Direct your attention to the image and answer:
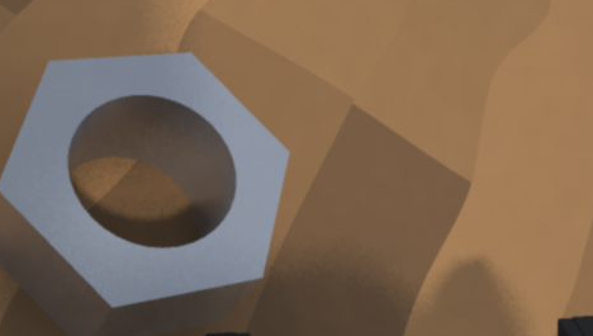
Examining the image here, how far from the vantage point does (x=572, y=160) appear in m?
0.197

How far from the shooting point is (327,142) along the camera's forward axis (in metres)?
0.174

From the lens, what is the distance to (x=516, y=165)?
0.190 m

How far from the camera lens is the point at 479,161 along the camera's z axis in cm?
18.7

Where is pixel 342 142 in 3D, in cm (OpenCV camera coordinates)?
(0.9, -0.5, 17.5)

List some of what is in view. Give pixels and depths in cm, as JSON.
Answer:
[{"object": "nut", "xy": [159, 133], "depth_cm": 14.9}]

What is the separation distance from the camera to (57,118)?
131 millimetres

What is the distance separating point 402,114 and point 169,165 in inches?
2.08

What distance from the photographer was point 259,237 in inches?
5.32

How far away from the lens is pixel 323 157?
0.564 ft

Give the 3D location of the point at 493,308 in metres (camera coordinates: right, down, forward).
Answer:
(0.037, 0.026, 0.171)

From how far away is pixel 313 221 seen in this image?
165mm
